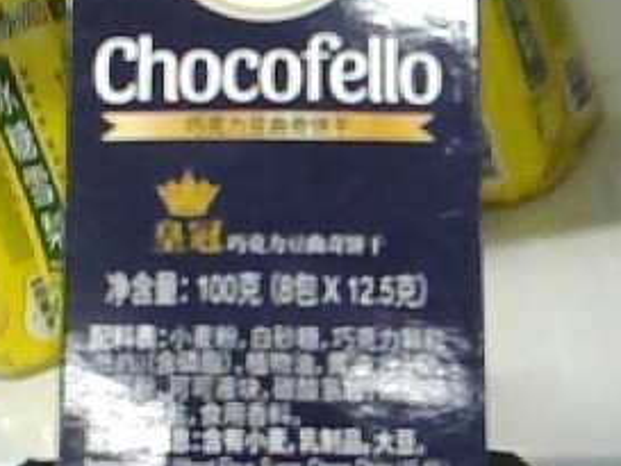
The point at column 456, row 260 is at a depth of 10.6 centimetres.
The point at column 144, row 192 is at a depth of 10.6 centimetres.
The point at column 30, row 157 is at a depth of 45.7 centimetres.
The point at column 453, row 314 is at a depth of 10.5 centimetres.
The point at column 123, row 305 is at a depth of 10.4 centimetres.
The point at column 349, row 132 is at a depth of 10.8 centimetres.
